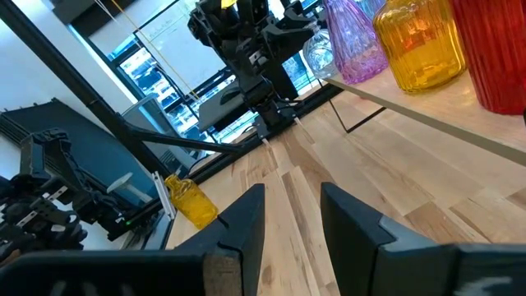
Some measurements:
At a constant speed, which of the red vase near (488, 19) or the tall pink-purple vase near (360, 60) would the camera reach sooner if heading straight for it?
the red vase
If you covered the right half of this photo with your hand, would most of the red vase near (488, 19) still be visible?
no
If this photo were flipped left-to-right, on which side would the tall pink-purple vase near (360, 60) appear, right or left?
left
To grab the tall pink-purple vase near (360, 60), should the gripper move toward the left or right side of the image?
right
